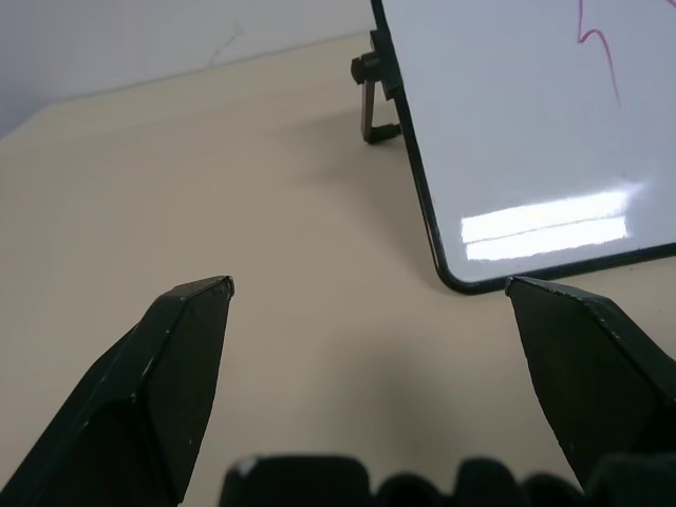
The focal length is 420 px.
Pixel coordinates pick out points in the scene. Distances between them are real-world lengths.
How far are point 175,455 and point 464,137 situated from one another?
0.540ft

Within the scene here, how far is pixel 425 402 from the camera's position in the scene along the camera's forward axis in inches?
5.51

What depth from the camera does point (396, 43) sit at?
0.194 meters

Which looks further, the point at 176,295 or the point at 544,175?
the point at 544,175

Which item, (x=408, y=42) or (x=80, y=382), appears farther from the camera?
(x=408, y=42)

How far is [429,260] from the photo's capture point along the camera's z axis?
0.652ft

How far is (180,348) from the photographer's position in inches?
2.75

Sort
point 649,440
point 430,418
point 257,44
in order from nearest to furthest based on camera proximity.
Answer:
point 649,440 < point 430,418 < point 257,44

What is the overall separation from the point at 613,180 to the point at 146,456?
19.2cm

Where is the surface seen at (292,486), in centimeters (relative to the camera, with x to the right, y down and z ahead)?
(-0.5, 2.7, 4.8)

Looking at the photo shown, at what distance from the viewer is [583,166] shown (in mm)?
175

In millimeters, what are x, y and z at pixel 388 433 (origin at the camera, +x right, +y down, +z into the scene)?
(16, 58, 135)

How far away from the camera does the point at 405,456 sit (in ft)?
0.415

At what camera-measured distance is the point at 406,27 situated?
0.195 m

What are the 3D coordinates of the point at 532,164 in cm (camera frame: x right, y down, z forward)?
(8.3, -3.9, 17.8)

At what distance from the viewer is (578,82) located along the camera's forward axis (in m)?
0.182

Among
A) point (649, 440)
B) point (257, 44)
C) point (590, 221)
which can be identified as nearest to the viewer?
point (649, 440)

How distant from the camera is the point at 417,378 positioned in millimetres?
150

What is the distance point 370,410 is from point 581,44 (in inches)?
7.18

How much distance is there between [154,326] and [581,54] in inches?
8.16

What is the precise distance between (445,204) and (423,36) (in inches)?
3.24

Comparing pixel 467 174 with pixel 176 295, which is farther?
pixel 467 174

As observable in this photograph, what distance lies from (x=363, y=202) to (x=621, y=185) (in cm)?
12.4
